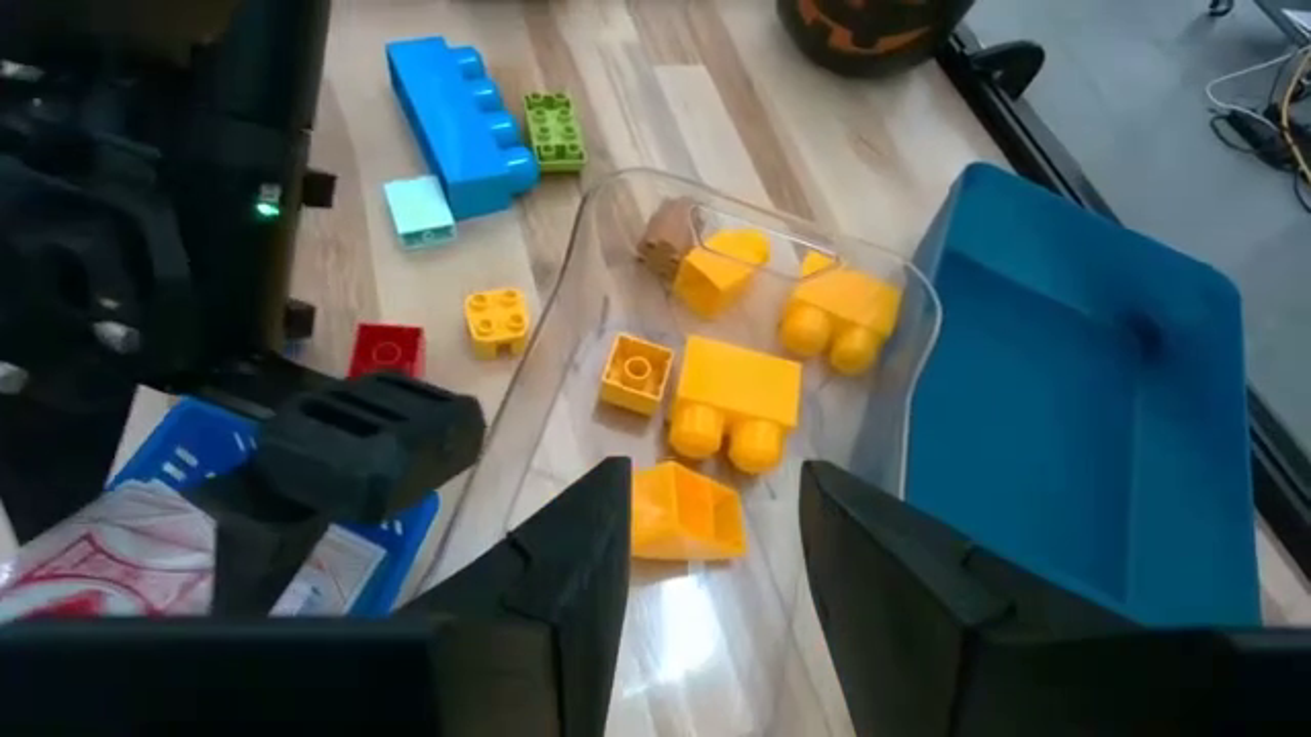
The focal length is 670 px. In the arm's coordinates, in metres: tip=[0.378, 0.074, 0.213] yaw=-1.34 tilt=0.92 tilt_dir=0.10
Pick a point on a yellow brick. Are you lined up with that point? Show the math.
Yellow brick: pixel (640, 365)
Spot straight below the gripper: (594, 674)
Gap right in the image: about 0.015 m
Gap up in the image: about 0.146 m
Image right, in the arm's axes = (cos(yaw), sin(yaw)) = (cos(-1.34), sin(-1.34)) = (0.229, -0.973)
Image up, in the arm's axes = (-sin(yaw), cos(yaw)) = (0.973, 0.229)
Move = gap right * image right + gap up * image up = 0.015 * (0.229, -0.973) + 0.146 * (0.973, 0.229) = (0.145, 0.019) m
New position = tip + move = (0.378, 0.074) + (0.145, 0.019) = (0.523, 0.093) m
Length of the move = sqrt(0.145^2 + 0.019^2) = 0.146 m
Lined up (within 0.02 m)? 0.146 >= 0.02, so no
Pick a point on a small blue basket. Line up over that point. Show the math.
Small blue basket: pixel (197, 447)
Spot straight below the gripper: (594, 674)
Gap right in the image: about -0.171 m
Gap up in the image: about 0.075 m
Image right, in the arm's axes = (cos(yaw), sin(yaw)) = (cos(-1.34), sin(-1.34)) = (0.229, -0.973)
Image up, in the arm's axes = (-sin(yaw), cos(yaw)) = (0.973, 0.229)
Move = gap right * image right + gap up * image up = -0.171 * (0.229, -0.973) + 0.075 * (0.973, 0.229) = (0.034, 0.184) m
New position = tip + move = (0.378, 0.074) + (0.034, 0.184) = (0.412, 0.258) m
Length of the move = sqrt(0.034^2 + 0.184^2) = 0.187 m
Lined up before moving (within 0.02 m)? 0.187 >= 0.02, so no
